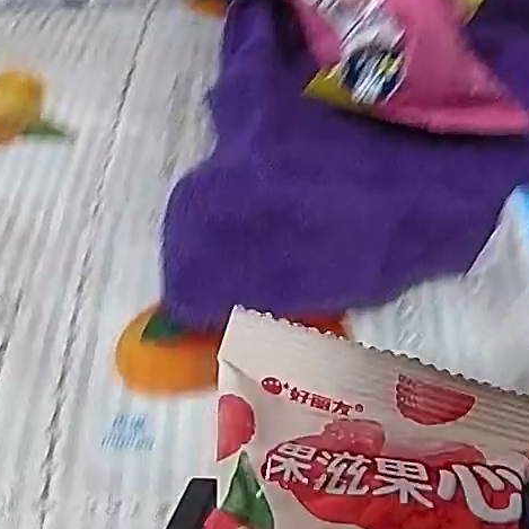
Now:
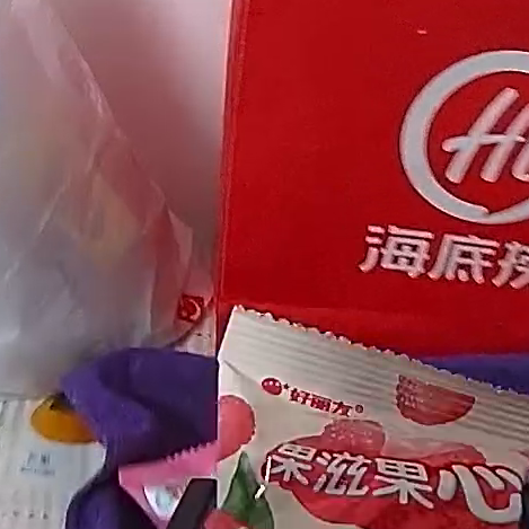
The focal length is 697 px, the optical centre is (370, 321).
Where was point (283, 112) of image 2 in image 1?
out of view
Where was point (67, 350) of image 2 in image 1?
out of view
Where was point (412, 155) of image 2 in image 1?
out of view
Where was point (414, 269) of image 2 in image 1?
out of view
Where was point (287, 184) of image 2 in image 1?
out of view
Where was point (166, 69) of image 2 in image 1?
out of view
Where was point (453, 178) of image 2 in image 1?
out of view
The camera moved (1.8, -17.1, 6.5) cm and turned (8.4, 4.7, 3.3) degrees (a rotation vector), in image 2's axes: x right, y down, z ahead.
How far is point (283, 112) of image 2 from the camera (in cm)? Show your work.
Match in image 1: out of view, so can't triangulate
Depth by eye ~ 26.2 cm
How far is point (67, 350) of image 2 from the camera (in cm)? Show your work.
Match in image 1: out of view, so can't triangulate
Depth by eye ~ 29.7 cm
